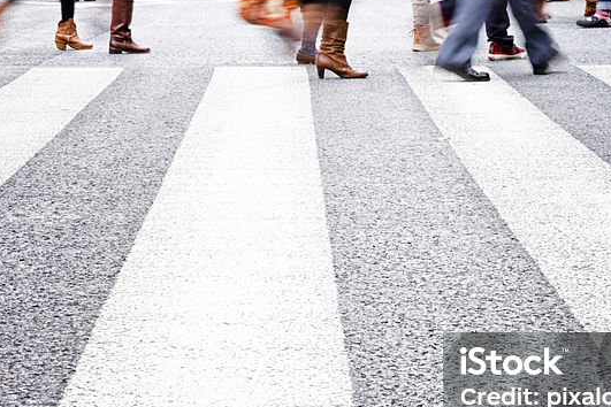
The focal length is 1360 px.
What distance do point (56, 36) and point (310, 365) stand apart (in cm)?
734

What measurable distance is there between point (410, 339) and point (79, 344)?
80cm

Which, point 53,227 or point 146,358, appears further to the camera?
point 53,227

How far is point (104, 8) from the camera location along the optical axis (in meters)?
15.7

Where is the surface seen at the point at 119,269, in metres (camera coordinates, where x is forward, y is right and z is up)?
(3.98, -0.55, -0.19)

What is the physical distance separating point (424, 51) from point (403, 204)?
528cm

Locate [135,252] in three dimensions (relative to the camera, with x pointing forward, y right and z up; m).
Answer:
(4.19, -0.53, -0.15)

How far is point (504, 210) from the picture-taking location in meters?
4.67

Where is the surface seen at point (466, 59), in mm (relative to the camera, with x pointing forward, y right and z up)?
(7625, 905, 810)

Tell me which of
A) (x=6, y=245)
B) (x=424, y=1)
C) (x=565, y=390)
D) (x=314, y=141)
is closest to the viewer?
(x=565, y=390)

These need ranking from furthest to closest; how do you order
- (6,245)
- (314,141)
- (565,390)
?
(314,141) > (6,245) > (565,390)

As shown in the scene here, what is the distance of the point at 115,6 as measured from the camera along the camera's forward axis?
388 inches

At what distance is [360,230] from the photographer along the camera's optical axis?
4442 mm

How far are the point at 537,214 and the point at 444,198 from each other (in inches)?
16.4

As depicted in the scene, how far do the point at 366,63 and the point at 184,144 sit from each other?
3379 mm

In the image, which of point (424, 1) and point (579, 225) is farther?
point (424, 1)

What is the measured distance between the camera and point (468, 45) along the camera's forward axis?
7.56m

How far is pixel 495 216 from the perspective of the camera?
15.0ft

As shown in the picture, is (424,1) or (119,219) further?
(424,1)

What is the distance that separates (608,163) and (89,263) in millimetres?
2377

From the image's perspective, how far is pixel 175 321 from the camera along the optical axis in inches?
137

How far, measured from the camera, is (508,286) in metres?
3.71

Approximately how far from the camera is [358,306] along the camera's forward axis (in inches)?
141
